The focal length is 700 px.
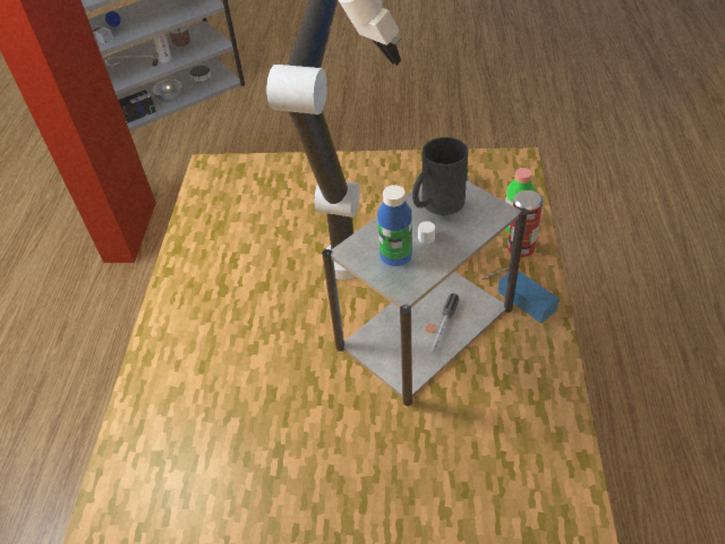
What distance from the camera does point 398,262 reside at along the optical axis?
3.387 ft

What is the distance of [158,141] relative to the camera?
2752 mm

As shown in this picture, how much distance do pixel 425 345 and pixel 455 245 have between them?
23.9 cm

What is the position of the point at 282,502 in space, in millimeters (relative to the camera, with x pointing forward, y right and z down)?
(1056, -121, 349)

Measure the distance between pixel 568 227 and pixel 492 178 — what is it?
0.861m

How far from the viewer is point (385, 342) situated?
123.6 centimetres

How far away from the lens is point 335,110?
9.254 ft

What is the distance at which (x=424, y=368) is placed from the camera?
3.916 ft

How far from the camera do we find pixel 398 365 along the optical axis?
1.202 meters

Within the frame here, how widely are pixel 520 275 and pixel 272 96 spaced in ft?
1.936

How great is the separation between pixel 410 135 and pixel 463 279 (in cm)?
145.7

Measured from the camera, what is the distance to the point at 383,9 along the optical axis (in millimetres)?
1427

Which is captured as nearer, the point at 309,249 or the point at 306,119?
the point at 306,119

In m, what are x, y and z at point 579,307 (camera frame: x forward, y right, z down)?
(2.066, 0.642, 0.106)

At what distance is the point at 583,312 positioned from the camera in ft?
6.737

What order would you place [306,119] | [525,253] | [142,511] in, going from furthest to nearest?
[525,253] → [142,511] → [306,119]

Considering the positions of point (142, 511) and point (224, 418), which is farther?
point (224, 418)
